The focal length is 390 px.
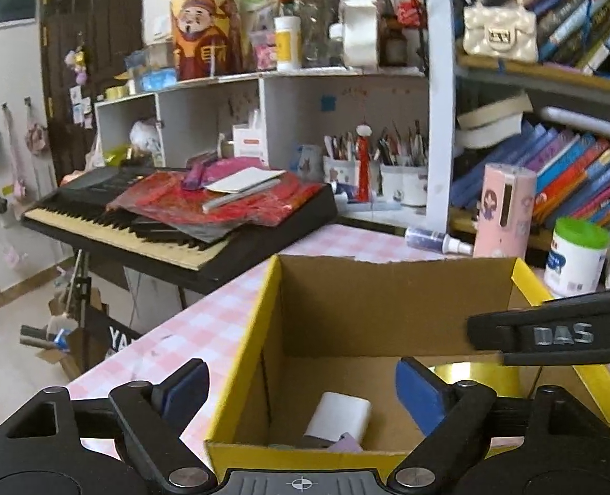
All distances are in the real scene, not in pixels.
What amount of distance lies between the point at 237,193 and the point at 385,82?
49.6 cm

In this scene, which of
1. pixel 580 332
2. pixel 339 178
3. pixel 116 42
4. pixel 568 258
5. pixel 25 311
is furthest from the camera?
pixel 25 311

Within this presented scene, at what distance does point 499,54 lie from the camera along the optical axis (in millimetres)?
500

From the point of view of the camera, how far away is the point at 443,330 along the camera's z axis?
363 millimetres

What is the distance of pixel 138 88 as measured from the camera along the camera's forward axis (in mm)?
1107

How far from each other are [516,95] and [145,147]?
3.698 feet

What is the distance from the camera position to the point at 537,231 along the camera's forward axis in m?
0.59

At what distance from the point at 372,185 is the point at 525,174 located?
43.4 cm

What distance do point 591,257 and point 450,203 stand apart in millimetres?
277

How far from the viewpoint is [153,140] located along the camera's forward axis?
1160 millimetres

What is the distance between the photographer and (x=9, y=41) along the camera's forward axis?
1601mm

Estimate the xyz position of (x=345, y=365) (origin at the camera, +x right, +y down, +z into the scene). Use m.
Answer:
(0.042, 0.120, 0.382)

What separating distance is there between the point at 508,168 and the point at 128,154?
4.007 ft

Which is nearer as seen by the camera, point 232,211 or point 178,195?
point 232,211

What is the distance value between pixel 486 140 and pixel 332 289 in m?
0.43

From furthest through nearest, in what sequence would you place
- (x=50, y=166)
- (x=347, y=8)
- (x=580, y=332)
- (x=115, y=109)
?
(x=50, y=166) > (x=115, y=109) > (x=347, y=8) > (x=580, y=332)

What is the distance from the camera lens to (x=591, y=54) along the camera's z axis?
1.521 ft

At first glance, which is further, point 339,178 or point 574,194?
point 339,178

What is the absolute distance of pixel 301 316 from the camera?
377 mm

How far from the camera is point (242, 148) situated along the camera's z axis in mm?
958

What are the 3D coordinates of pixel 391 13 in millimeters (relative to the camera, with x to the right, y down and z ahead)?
(178, -486, 679)

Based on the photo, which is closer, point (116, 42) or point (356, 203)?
point (356, 203)

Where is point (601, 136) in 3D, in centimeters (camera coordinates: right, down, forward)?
(51.9, -20.5, 51.0)
